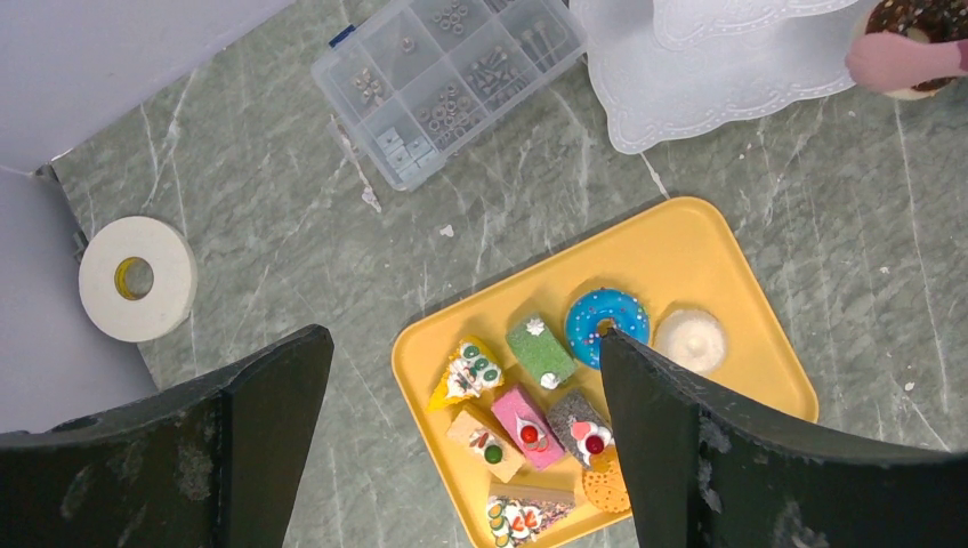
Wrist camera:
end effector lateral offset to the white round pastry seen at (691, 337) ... right by 17.0 centimetres
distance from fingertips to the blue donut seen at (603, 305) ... 26.8 centimetres
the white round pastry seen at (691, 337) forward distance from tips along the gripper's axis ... 12.9 centimetres
